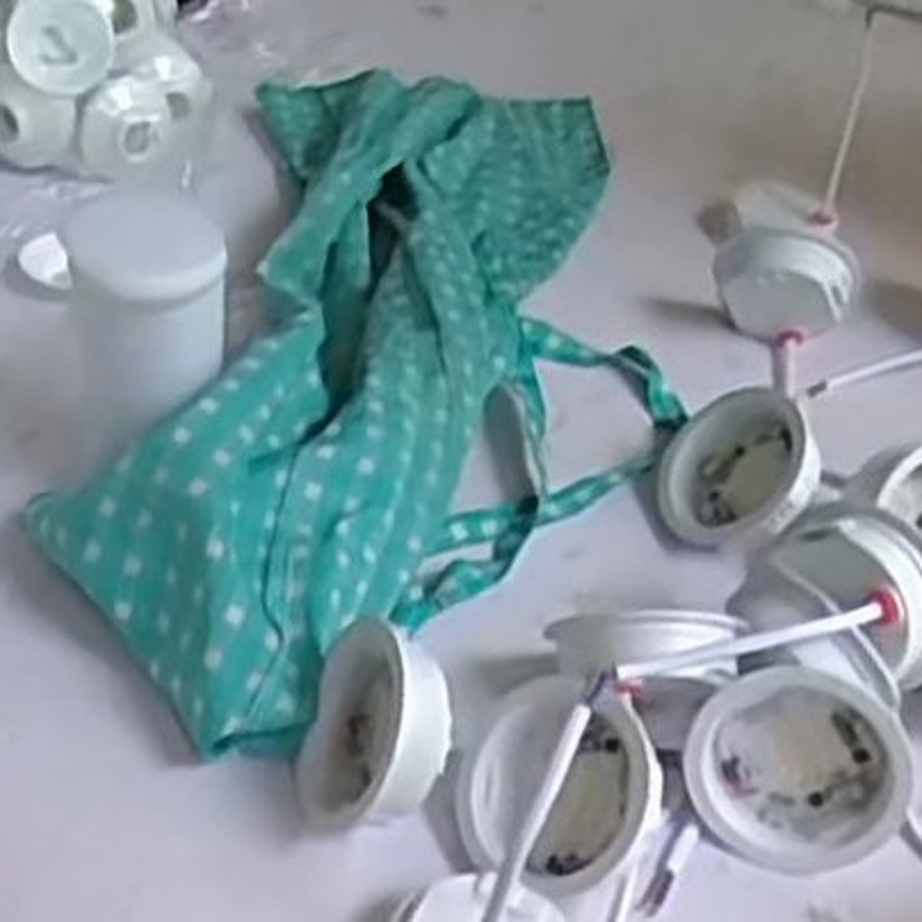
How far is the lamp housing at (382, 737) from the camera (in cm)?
50.9
